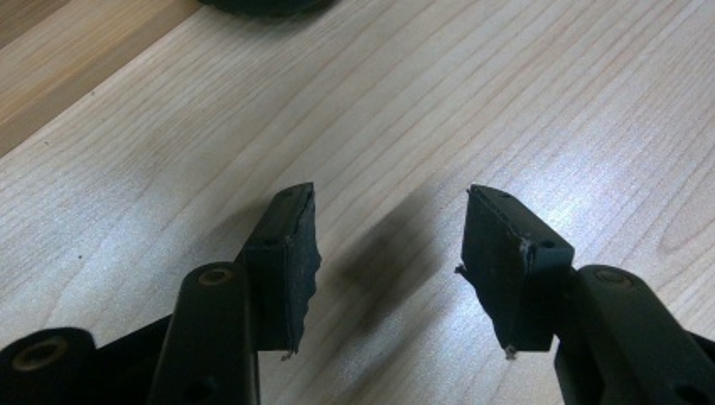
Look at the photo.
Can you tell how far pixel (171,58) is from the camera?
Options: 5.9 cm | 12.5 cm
12.5 cm

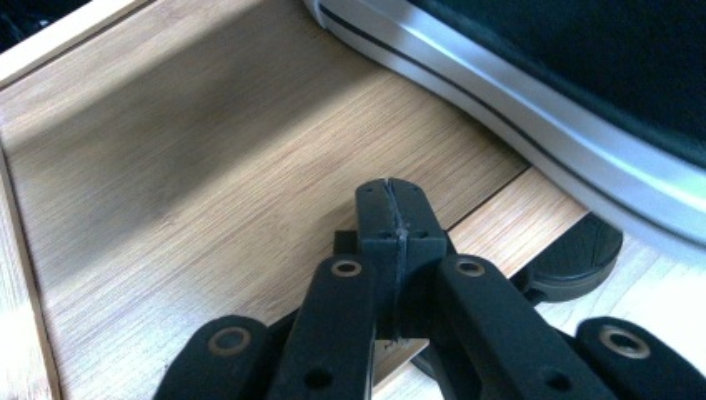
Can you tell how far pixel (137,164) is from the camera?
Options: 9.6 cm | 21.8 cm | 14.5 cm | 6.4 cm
14.5 cm

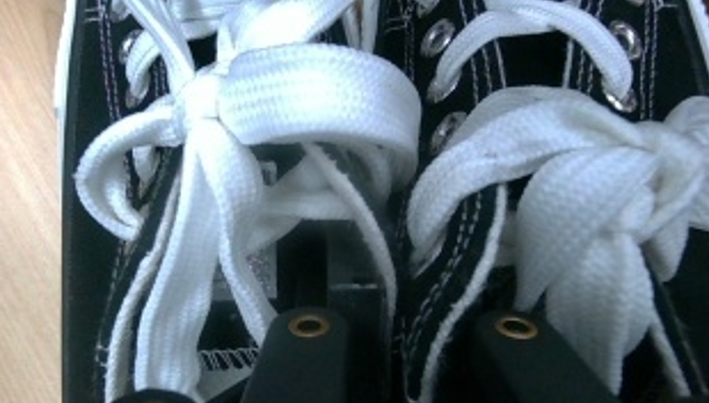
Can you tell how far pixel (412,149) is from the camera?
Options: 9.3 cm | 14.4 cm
9.3 cm

